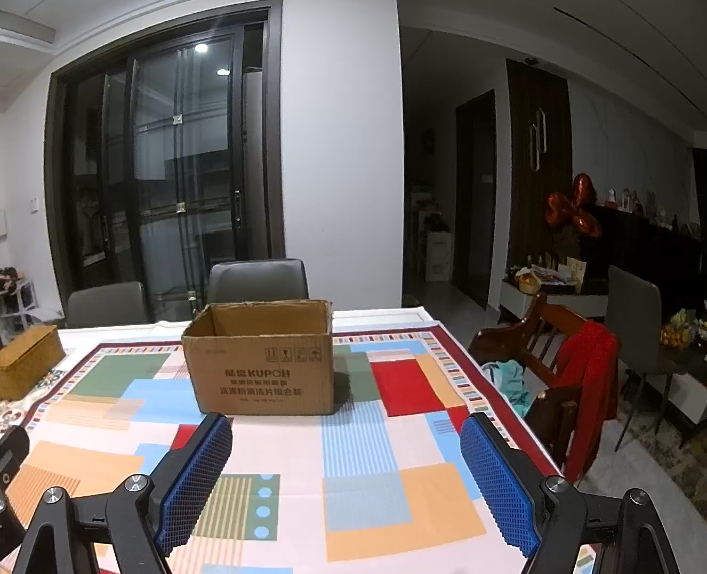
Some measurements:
Checking the point at (343,565) against the red garment at (580,376), the farther from the camera turns out to be the red garment at (580,376).
The point at (477,252) has a depth from the camera of 3.2 m.
The depth at the point at (201,419) is 0.5 m.
The point at (138,142) lies at roughly 1.5 m from the camera.
Comparing the point at (532,177) with the point at (386,201), the object at greater depth is the point at (532,177).
